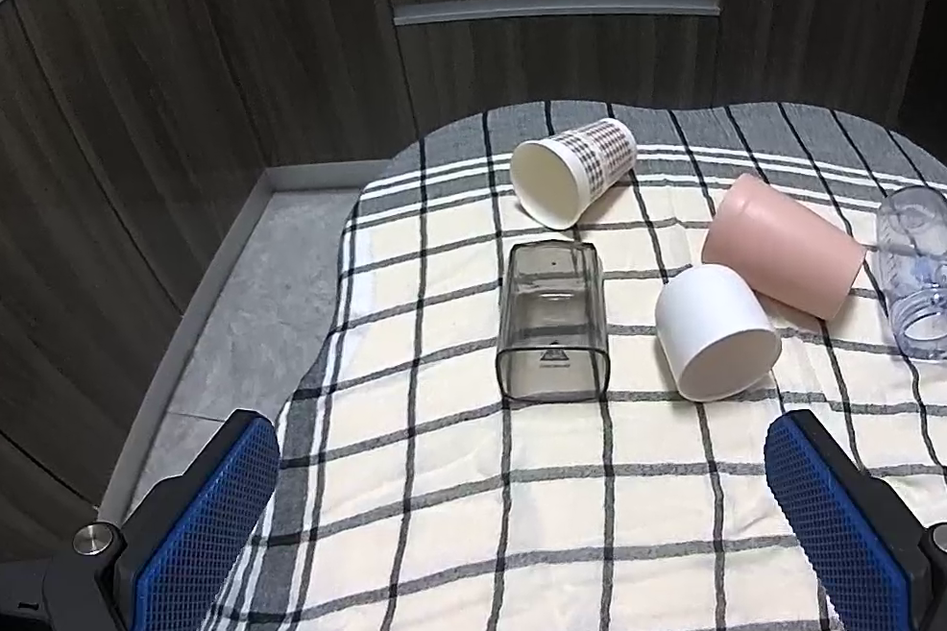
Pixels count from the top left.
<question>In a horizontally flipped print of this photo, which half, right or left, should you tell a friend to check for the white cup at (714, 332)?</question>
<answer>Left.</answer>
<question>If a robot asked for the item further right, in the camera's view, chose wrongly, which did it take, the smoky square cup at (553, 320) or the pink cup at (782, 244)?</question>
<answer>The smoky square cup.</answer>
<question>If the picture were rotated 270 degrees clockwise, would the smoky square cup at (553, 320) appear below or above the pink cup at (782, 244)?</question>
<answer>Below.</answer>
